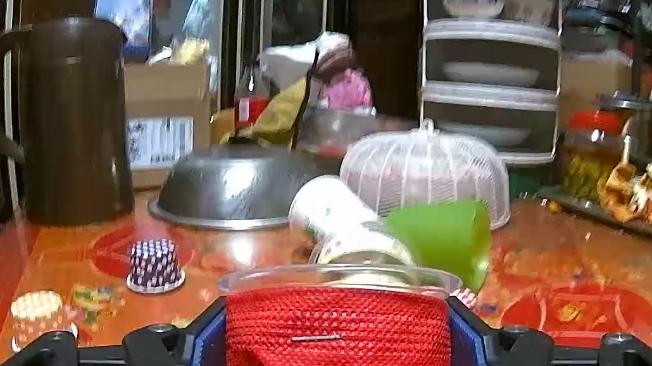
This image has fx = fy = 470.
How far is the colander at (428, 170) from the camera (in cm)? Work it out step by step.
Actual span ≈ 20.3 cm
Edge pixels: (343, 161), (508, 179)
Apparent span = sqrt((508 - 343)^2 + (179 - 161)^2) = 166 px
Distance = focal length * actual span / apparent span = 470 * 20.3 / 166 = 57.5 cm
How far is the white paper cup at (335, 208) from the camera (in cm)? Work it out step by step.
Actual span ≈ 5.6 cm
Edge pixels: (311, 234), (352, 191)
Apparent span = sqrt((352 - 311)^2 + (234 - 191)^2) = 59 px
Distance = focal length * actual span / apparent span = 470 * 5.6 / 59 = 44.6 cm
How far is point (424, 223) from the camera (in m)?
0.374
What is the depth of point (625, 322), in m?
0.316
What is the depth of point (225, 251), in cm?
46.1
